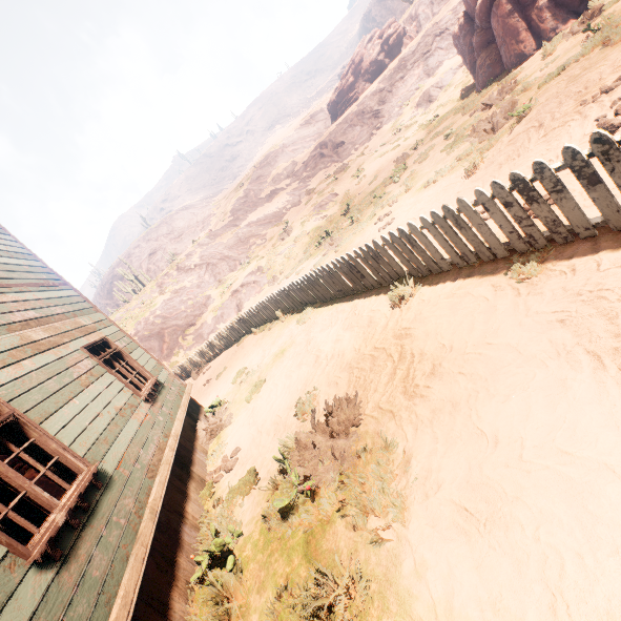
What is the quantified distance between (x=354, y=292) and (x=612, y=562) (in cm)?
664

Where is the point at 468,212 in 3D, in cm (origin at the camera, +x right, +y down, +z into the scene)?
(203, -127, 435)

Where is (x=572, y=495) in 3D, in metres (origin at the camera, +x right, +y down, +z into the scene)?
(1.57, 1.10, 2.09)

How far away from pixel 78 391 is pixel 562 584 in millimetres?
5907

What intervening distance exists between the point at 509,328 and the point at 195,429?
22.7ft

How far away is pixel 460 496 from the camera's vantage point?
2.56 meters

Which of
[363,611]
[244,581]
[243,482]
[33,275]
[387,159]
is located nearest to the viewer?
[363,611]

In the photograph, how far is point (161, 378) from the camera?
831 cm

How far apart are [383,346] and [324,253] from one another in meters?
10.1

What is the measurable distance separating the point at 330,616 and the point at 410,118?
3799 centimetres

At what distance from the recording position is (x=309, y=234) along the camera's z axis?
22916 mm

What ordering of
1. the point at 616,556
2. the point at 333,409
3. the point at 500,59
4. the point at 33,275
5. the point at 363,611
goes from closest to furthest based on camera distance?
the point at 616,556 < the point at 363,611 < the point at 333,409 < the point at 33,275 < the point at 500,59

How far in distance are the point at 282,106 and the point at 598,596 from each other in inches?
3510

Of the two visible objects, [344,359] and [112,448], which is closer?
[112,448]

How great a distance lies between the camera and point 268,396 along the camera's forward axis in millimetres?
7326

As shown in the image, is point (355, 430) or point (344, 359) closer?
point (355, 430)

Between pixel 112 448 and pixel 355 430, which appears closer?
pixel 355 430

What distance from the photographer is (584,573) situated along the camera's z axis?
1796 millimetres

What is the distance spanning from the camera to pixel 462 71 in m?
28.8

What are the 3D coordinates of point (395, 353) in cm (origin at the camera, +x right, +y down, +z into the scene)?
(118, 60, 475)

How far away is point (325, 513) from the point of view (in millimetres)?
3333

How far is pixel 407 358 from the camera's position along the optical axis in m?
4.44

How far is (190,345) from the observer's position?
24.5 m
